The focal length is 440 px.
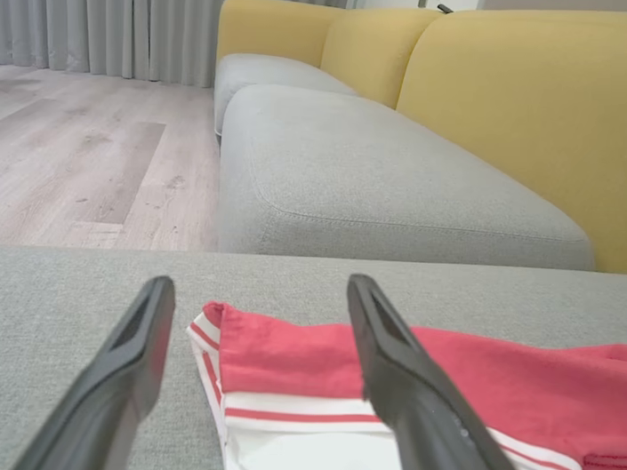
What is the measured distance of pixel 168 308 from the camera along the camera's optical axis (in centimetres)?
9.2

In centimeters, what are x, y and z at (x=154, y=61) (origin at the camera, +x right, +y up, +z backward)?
(-123.5, 135.2, -328.6)

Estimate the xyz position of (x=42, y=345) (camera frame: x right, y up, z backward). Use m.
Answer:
(-0.154, -0.063, -0.227)

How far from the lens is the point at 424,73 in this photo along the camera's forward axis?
57.09 inches

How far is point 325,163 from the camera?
2.366 ft

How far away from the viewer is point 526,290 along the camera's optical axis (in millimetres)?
410

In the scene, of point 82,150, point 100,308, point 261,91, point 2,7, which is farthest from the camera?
point 2,7

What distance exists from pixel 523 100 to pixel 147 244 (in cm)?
93.2

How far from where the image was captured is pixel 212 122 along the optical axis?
94.08 inches

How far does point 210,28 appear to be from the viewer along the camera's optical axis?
10.758 ft

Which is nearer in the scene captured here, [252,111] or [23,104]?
[252,111]

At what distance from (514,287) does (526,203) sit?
15.05 inches

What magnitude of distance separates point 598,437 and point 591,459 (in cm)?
1.5

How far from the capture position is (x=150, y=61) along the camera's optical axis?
3282mm

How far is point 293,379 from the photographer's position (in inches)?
8.05

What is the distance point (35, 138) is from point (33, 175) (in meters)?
0.455

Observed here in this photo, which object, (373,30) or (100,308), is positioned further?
(373,30)

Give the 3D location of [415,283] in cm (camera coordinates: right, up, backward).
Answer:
(8.6, -4.2, -38.3)

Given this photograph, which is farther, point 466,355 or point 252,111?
point 252,111

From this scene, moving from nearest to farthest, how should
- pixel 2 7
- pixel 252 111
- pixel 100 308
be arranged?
pixel 100 308 < pixel 252 111 < pixel 2 7

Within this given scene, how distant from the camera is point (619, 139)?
76.5 centimetres

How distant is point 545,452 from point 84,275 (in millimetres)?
303

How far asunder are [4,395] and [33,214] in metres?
1.109
